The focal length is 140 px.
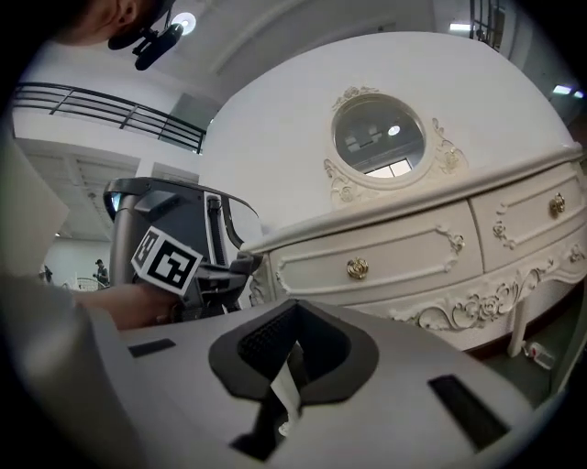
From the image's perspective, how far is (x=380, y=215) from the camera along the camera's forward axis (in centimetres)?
18.4

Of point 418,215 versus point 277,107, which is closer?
point 418,215

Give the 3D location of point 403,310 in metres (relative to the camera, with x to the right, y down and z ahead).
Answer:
(0.158, 0.117, 0.161)

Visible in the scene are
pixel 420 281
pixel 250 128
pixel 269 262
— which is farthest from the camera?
pixel 250 128

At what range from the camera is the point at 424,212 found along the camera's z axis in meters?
0.16

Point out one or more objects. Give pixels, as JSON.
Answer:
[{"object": "oval mirror", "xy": [379, 136]}]

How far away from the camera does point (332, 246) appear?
0.728 feet

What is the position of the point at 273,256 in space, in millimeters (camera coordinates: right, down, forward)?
(-51, 52, 302)

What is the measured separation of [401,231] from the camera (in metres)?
0.18

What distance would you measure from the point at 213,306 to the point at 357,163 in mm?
781

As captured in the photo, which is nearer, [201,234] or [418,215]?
[418,215]

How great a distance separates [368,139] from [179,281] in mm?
883

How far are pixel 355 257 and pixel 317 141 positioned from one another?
76.9 centimetres

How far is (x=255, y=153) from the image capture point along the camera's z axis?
3.457ft

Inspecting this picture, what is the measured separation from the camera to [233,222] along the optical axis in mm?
540

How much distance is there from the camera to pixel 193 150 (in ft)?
6.96

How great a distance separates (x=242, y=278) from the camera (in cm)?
26.1

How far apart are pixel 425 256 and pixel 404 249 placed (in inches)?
1.28
